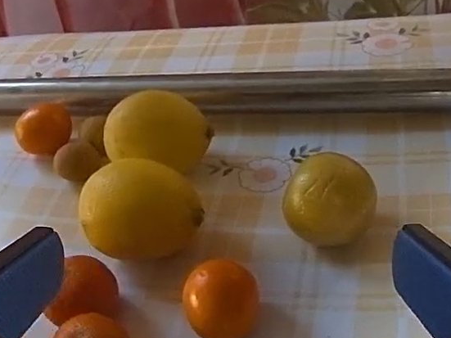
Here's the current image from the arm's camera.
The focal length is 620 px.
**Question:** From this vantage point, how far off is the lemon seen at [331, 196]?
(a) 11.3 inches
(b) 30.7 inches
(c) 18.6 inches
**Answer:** a

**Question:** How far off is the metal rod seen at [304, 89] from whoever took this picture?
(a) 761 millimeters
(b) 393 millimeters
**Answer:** b

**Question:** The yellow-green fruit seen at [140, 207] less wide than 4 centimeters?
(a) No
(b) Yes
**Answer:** a

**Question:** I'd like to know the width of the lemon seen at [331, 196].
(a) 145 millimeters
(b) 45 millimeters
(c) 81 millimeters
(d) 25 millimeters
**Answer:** b

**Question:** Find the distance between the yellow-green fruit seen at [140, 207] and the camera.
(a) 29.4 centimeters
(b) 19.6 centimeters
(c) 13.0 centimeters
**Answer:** a

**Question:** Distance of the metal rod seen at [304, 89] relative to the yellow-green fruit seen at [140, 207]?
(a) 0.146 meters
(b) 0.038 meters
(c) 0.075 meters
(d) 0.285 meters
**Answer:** a

